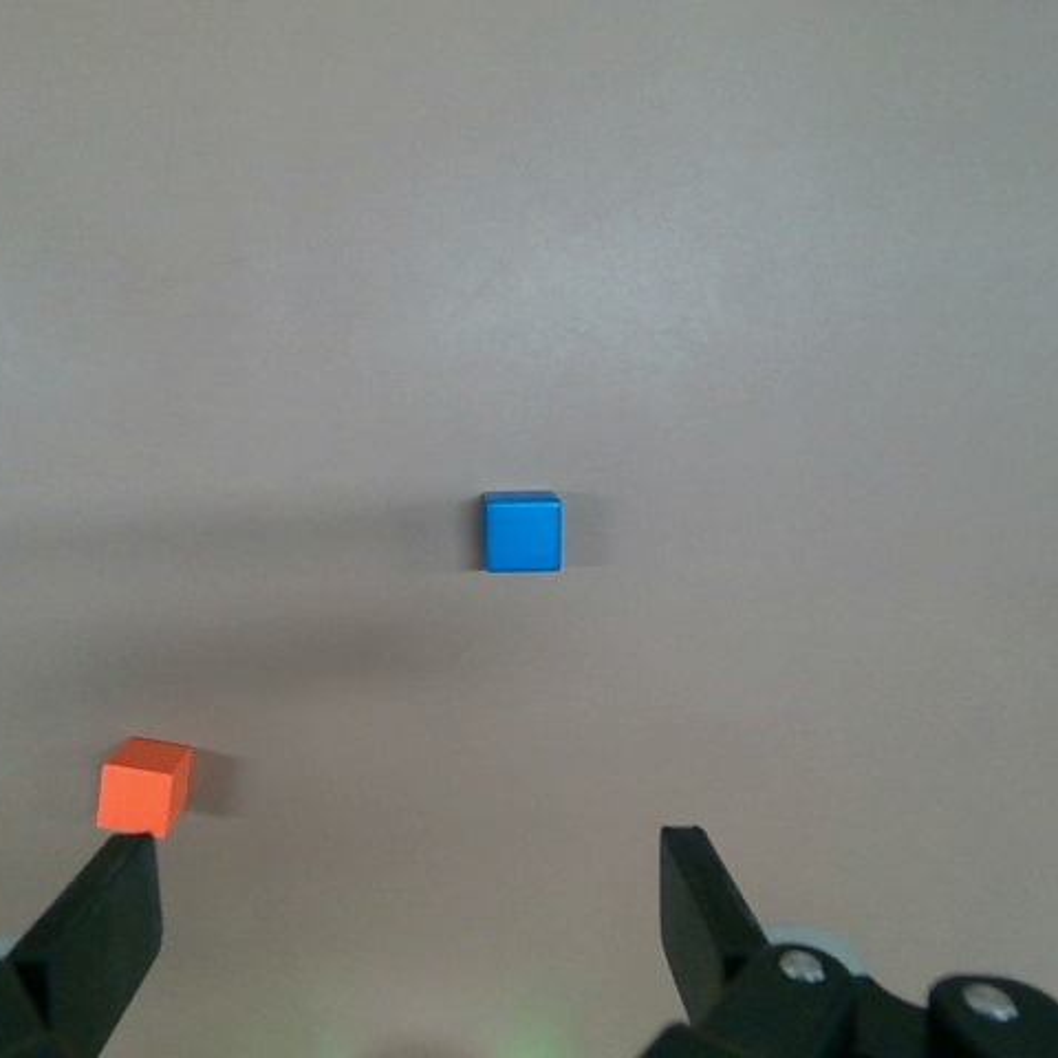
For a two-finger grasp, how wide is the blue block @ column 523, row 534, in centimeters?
5.3 cm
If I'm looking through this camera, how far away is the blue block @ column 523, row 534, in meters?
0.567 m
